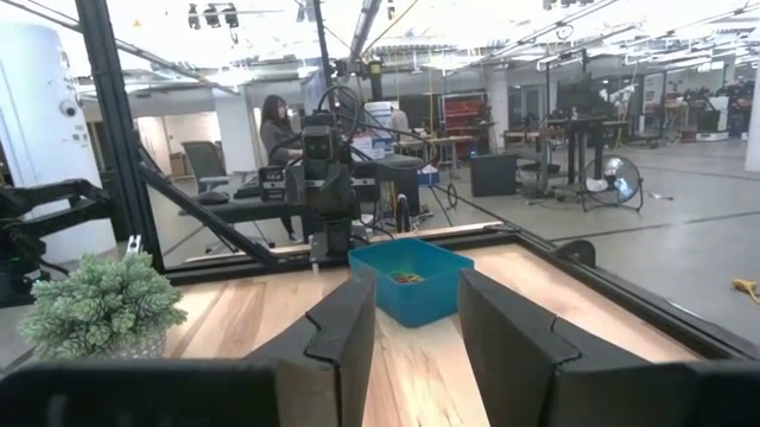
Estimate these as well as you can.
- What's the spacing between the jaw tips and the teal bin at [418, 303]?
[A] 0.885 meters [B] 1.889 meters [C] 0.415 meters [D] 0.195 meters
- [C] 0.415 meters
